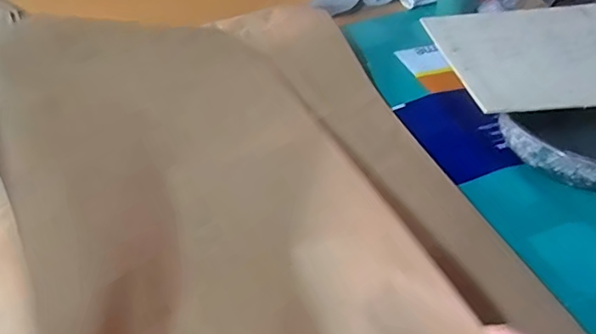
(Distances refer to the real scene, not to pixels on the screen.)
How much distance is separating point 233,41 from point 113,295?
1.515 ft

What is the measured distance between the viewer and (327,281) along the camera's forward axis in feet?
1.60

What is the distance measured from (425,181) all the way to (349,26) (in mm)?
389

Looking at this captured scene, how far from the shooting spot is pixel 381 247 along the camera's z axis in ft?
1.59

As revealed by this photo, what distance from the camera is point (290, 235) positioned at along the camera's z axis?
523 mm

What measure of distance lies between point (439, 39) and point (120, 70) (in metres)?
0.46

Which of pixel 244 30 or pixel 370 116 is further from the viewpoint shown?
pixel 244 30

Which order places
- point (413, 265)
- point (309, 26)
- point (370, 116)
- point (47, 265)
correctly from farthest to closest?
point (309, 26) > point (370, 116) > point (413, 265) > point (47, 265)

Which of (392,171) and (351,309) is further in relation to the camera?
(392,171)

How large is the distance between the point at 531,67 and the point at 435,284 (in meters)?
0.39

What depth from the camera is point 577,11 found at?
78.2 centimetres

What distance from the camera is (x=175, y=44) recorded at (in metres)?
0.73

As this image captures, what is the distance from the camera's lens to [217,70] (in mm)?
730

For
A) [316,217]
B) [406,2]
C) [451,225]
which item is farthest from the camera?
[406,2]

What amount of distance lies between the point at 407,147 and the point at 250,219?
0.25 metres

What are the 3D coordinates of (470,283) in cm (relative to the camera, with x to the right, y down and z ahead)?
(17.9, 12.0, 56.0)

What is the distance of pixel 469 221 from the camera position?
1.971 ft

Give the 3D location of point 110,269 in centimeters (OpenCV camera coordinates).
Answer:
(-16.0, 8.6, 42.7)

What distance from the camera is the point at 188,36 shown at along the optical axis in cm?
74.1

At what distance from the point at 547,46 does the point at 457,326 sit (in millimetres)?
481

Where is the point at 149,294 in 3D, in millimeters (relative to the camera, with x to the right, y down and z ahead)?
(-126, 107, 432)

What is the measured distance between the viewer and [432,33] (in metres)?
0.76

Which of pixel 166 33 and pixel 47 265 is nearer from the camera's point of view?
pixel 47 265
